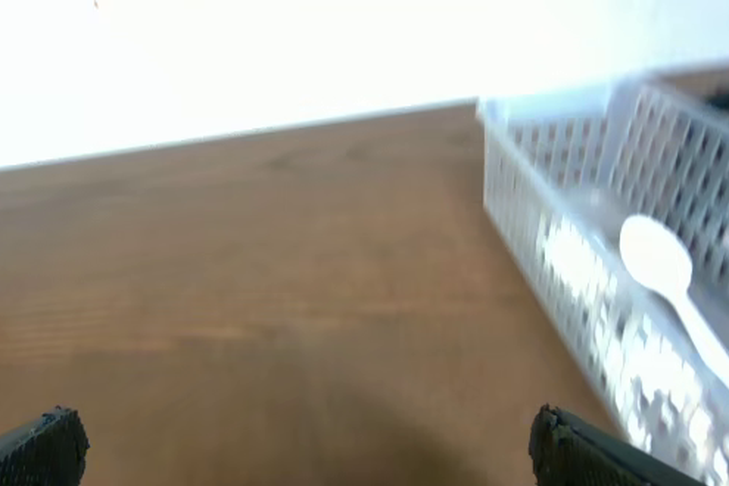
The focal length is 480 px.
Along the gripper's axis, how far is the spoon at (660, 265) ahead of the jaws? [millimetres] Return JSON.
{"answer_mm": 209}
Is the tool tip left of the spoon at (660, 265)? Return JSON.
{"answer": true}
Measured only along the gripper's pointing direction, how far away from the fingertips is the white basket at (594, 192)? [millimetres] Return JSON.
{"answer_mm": 315}
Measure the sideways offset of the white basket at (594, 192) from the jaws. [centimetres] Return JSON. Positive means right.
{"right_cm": 24.4}
